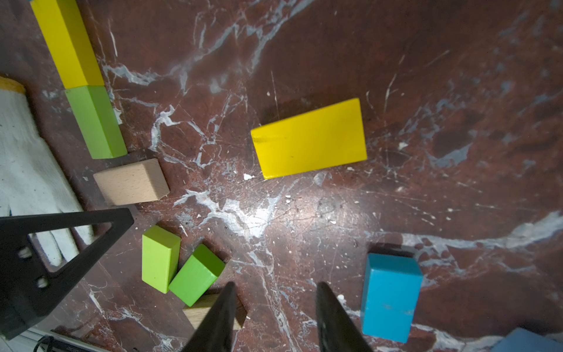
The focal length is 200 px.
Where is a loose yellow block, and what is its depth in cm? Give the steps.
Pixel: (309, 138)
Edges: (258, 157), (363, 128)
Apparent span = √((363 - 258)² + (157 - 128)²) = 109 px
True span ≈ 6.0 cm
Distance = focal length · true span / apparent span = 200 · 6.0 / 109 = 11.0 cm
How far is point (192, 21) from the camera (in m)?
0.12
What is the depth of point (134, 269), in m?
0.22
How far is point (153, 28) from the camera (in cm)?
12.6
